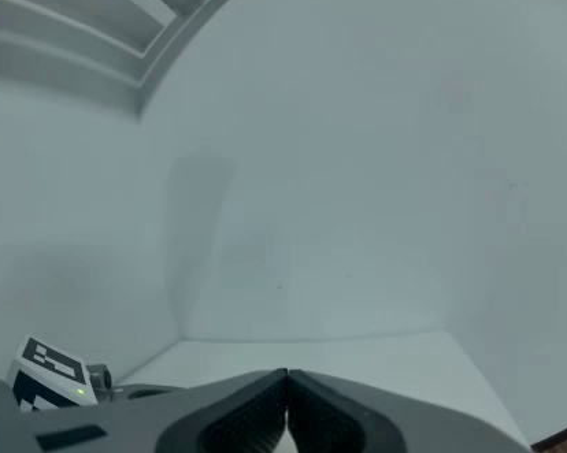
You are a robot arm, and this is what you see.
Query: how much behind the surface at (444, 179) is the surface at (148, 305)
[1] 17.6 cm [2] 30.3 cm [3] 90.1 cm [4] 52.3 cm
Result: 1
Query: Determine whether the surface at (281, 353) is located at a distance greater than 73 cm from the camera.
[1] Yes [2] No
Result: 2
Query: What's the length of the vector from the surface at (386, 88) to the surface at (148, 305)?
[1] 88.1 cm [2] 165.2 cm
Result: 1
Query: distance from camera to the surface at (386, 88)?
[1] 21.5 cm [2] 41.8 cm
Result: 2
